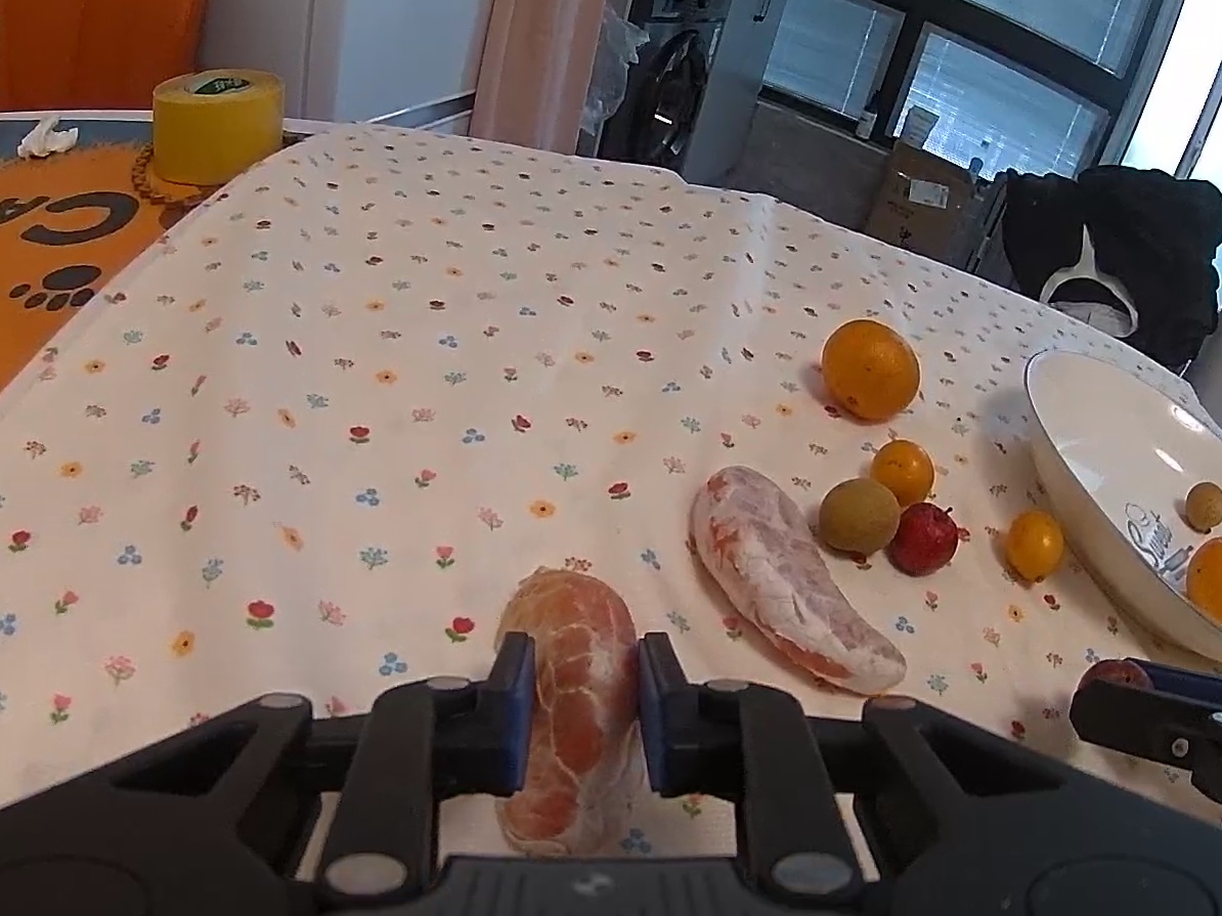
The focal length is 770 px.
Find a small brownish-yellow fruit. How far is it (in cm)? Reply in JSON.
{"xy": [862, 510], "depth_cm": 24.3}
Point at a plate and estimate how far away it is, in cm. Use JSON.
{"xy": [1118, 454], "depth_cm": 34.0}
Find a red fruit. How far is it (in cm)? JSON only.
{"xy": [924, 542], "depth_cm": 24.4}
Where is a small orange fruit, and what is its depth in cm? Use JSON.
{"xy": [867, 366], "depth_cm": 29.9}
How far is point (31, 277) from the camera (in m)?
0.277
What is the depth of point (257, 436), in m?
0.213
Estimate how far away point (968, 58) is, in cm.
221.8
